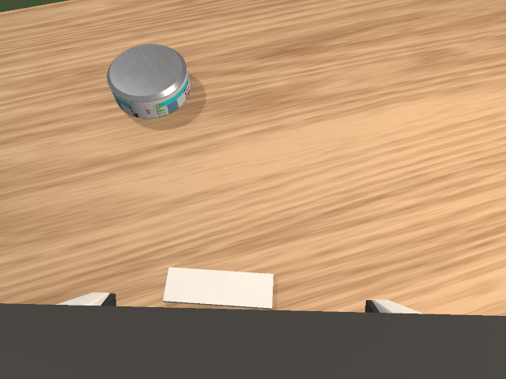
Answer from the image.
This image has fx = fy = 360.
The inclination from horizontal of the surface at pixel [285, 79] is 0°.
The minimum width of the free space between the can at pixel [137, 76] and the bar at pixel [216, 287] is 168 millimeters.
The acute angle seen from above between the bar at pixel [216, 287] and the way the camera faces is 87°.
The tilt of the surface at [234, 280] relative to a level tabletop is 0°.
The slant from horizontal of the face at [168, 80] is 0°.
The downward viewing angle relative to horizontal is 62°.
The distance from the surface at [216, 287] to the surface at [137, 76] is 232 millimeters.
